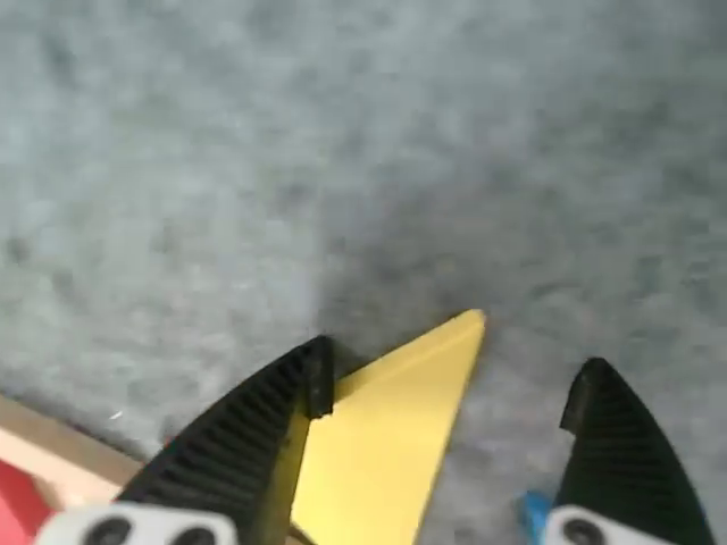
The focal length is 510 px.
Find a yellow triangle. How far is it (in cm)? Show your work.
Position in the image: (372, 460)
Endpoints: (334, 406), (445, 443)
Span in the image = √((445 − 334)² + (443 − 406)²) = 117 px
Real span ≈ 2.9 cm
Depth = focal length × real span ÷ span in the image = 510 × 2.9 ÷ 117 = 12.6 cm
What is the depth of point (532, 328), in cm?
11.4
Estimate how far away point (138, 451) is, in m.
0.132
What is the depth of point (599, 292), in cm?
11.0
